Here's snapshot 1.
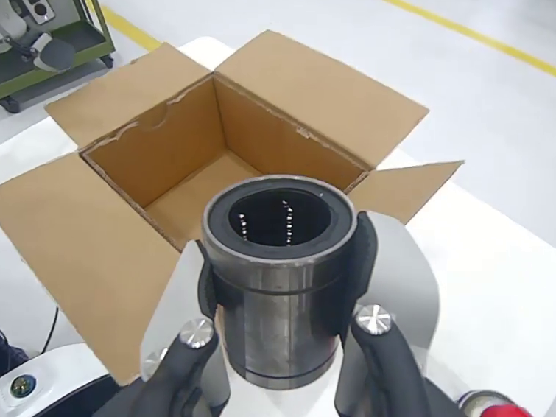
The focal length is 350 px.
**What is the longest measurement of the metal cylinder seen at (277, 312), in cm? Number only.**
7.7

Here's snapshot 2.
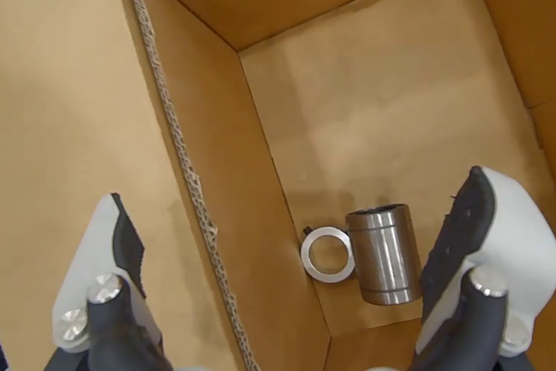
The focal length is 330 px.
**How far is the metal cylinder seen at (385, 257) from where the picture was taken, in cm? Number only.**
24.4

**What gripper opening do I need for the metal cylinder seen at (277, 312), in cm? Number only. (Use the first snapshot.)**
4.1

